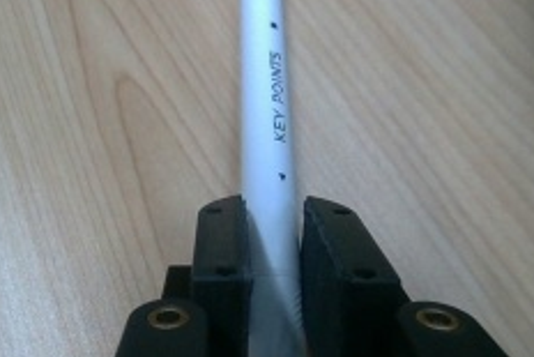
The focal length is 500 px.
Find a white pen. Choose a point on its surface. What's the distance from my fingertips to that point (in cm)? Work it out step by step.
Where the fingertips would meet: at (262, 247), depth ≈ 11.2 cm
White pen: at (275, 346), depth ≈ 9.0 cm
Forward = object depth − fingertip depth = 9.0 − 11.2 = -2.2 cm
Right of the fingertips ≈ 0.1 cm
Down from the fingertips ≈ 1.7 cm
Straight-line distance = √(forward² + right² + down²) = √((-2.2)² + 0.1² + 1.7²) = 2.8 cm
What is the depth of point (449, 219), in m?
0.12
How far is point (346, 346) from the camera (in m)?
0.08
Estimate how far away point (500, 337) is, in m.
0.11
